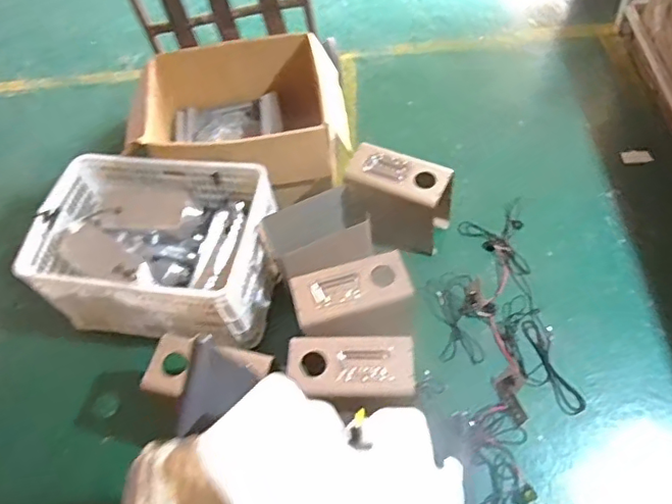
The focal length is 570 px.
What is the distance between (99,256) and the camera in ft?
5.385

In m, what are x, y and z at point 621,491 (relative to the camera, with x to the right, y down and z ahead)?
(0.657, 0.549, 1.331)

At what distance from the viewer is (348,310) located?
1362mm

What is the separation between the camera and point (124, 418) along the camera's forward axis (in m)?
1.536

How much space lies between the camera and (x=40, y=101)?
7.324ft

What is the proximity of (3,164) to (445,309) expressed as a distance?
1.722 meters

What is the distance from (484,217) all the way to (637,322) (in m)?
0.502

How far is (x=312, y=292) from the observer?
1383mm

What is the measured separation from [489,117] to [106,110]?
1.564 metres

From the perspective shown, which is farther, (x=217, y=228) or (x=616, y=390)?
(x=217, y=228)

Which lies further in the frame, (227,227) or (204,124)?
(204,124)

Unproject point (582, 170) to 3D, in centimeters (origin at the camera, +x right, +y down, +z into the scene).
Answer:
(80.0, -26.4, 182.7)

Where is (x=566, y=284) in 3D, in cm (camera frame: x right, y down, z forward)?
(63.8, 8.8, 157.4)

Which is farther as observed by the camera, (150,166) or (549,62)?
(549,62)

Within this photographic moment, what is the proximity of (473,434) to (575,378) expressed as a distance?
0.307 m

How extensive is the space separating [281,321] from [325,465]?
3.126ft

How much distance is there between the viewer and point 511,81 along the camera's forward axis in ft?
6.650

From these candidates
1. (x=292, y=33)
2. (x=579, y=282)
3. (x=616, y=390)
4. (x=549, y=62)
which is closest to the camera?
(x=616, y=390)

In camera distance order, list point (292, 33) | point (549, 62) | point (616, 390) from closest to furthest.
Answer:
point (616, 390), point (292, 33), point (549, 62)

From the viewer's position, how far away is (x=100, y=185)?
66.38 inches

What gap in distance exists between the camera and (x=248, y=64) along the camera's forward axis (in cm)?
186.6

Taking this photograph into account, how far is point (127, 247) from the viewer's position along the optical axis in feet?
5.194

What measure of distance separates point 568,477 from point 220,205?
115.8cm
